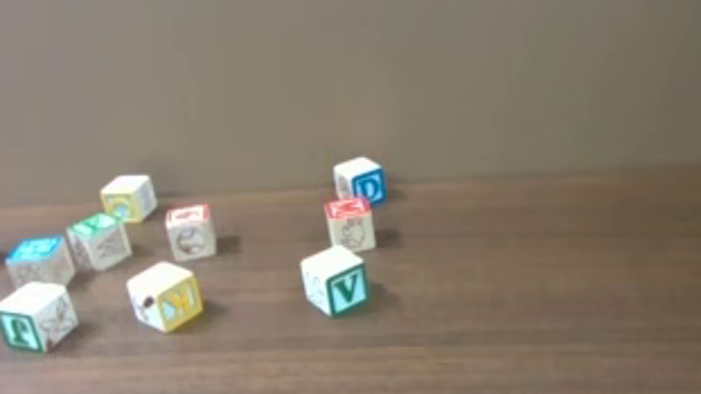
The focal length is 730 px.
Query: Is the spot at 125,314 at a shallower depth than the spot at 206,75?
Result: Yes.
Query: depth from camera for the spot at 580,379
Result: About 14.6 inches.
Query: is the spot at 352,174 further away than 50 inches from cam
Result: No.
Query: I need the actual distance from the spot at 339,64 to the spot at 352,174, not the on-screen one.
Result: About 3.5 inches.
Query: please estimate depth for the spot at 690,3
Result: About 20.6 inches.
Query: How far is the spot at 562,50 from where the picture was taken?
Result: About 21.9 inches.
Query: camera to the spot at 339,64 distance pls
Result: About 23.3 inches.
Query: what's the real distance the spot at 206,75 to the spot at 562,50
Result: About 11.3 inches.
